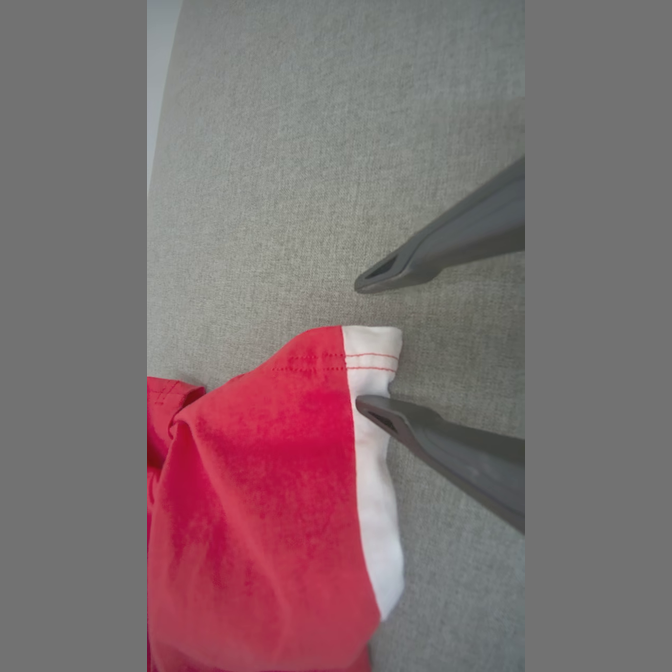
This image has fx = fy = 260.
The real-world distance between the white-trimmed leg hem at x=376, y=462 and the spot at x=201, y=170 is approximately 21 centimeters.
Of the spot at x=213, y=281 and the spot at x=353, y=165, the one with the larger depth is the spot at x=213, y=281.
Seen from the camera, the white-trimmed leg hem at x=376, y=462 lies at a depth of 10 centimeters.
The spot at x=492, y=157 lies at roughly 9 centimeters from the camera.
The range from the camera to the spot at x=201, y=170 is 17 centimeters.
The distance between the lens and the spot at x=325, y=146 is 12 centimeters.
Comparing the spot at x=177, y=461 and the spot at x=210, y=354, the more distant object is the spot at x=210, y=354.
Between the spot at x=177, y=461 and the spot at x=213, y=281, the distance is 10 centimeters.
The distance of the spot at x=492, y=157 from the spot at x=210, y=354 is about 17 centimeters.
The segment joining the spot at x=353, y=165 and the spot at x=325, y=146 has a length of 2 centimeters.
